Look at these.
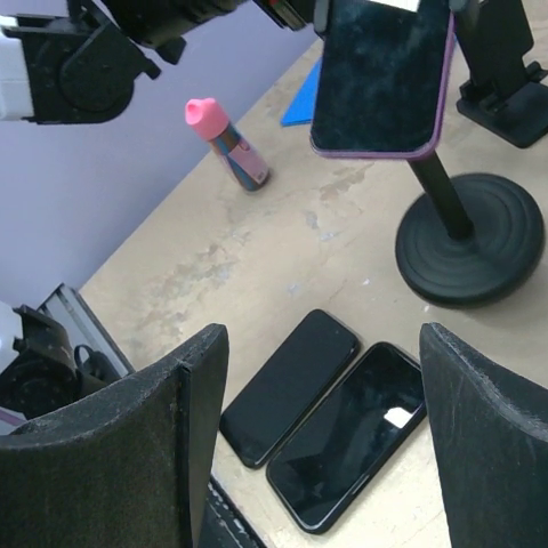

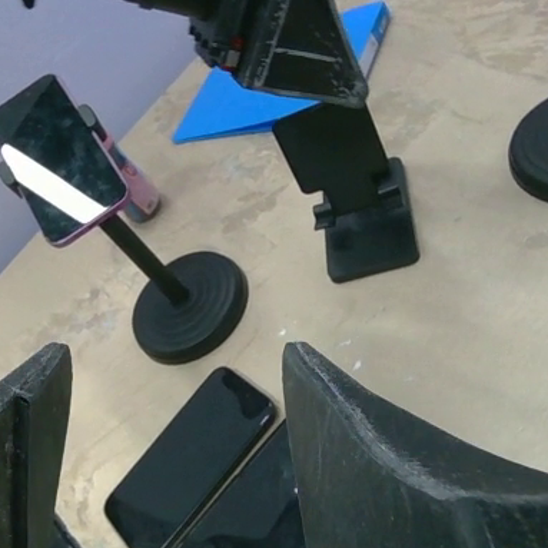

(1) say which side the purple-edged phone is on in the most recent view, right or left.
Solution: left
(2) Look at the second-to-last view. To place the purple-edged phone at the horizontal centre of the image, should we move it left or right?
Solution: left
